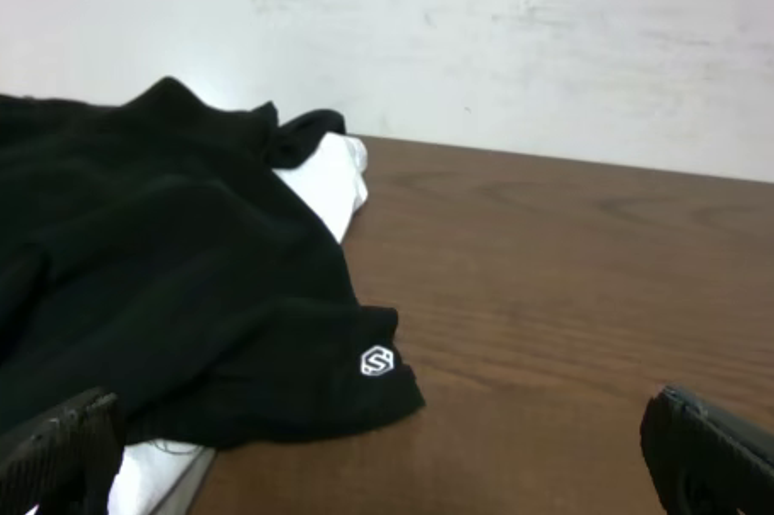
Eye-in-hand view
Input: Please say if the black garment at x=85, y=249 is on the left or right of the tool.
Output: Left.
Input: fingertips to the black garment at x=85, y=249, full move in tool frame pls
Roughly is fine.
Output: Left 6 in, down 3 in and forward 7 in.
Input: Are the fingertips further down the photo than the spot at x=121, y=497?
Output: No.
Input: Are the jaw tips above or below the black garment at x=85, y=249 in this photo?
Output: Below.
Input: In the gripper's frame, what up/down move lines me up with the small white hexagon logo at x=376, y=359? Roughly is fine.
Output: Down 5 in.
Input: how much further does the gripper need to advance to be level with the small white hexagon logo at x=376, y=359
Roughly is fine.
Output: 7 in.
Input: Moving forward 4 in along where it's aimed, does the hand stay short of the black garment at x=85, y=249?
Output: Yes.
